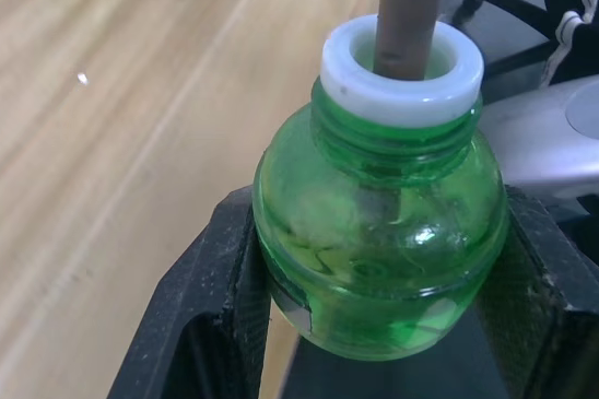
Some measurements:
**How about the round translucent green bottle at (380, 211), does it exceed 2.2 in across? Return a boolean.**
false

